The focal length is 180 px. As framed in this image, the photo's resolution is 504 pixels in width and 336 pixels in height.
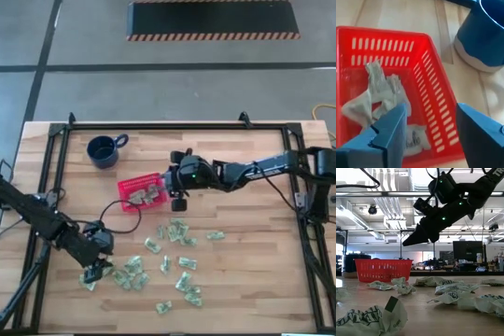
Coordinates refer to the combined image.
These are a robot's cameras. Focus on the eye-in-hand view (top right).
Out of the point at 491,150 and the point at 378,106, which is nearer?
the point at 491,150

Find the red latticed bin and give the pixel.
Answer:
(425, 88)

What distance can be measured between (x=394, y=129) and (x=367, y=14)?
278mm

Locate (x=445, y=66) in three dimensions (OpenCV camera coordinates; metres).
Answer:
(0.040, -0.028, 0.293)

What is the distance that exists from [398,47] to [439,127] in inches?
4.27

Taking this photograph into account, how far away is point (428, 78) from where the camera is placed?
224 millimetres

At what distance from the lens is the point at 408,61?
249 mm

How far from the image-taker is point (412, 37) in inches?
8.81

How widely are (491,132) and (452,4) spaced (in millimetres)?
406

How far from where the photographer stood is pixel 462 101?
0.264 metres

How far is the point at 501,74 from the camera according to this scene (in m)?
0.330

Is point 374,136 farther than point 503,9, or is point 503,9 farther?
point 503,9

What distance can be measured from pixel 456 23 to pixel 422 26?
86 mm

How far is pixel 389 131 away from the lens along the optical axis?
0.069m

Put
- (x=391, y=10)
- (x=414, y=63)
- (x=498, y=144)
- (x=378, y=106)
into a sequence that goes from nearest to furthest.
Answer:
1. (x=498, y=144)
2. (x=378, y=106)
3. (x=414, y=63)
4. (x=391, y=10)

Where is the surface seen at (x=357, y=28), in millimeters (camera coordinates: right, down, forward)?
(-68, -61, 197)

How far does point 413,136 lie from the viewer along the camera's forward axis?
196 mm

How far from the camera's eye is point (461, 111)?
0.097 m
